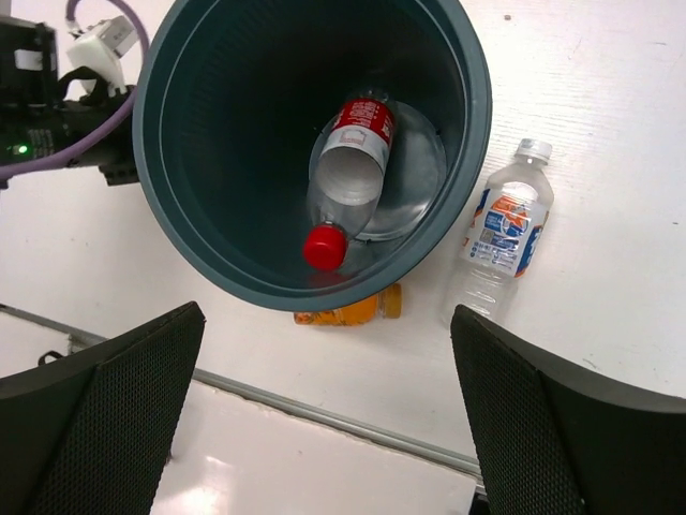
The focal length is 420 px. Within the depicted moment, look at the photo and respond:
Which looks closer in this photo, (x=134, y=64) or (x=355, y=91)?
(x=355, y=91)

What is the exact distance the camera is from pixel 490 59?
439 mm

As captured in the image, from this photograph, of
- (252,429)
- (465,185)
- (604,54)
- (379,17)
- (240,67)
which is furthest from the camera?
(252,429)

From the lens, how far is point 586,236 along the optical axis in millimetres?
428

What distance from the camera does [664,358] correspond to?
1.372ft

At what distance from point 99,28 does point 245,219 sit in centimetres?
23.2

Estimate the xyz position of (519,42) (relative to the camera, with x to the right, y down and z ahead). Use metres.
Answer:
(0.182, -0.229, 0.430)

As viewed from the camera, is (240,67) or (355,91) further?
(355,91)

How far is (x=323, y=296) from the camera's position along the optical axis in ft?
0.840

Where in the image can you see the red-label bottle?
(348, 177)

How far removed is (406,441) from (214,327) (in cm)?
28.9

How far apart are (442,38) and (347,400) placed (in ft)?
1.366

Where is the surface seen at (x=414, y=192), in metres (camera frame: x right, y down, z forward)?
(0.079, -0.079, 0.468)

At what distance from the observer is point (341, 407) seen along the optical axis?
0.527m

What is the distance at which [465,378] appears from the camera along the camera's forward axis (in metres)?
0.130

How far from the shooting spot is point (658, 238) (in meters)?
0.410

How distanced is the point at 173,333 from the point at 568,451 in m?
0.105

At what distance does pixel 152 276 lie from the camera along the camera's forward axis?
0.591m
